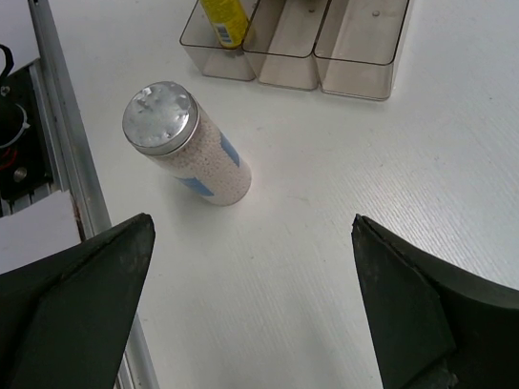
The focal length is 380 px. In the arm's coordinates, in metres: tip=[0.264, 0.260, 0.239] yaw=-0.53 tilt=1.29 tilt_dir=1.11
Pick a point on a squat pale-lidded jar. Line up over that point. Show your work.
Squat pale-lidded jar: pixel (167, 127)
Spot straight below the gripper: (316, 291)
Gap right in the image ≈ -0.086 m
Gap up in the image ≈ 0.099 m
Image right, in the arm's axes = (cos(yaw), sin(yaw)) = (cos(-0.53), sin(-0.53)) = (0.863, -0.506)
Image up, in the arm's axes = (-sin(yaw), cos(yaw)) = (0.506, 0.863)
Move = gap right × image right + gap up × image up = -0.086 × (0.863, -0.506) + 0.099 × (0.506, 0.863) = (-0.024, 0.129) m
Target = tip + move = (0.264, 0.260) + (-0.024, 0.129) = (0.240, 0.389) m
Distance to move = √((-0.024)² + 0.129²) = 0.131 m
Lined up already (within 0.02 m)? 0.131 ≥ 0.02, so no
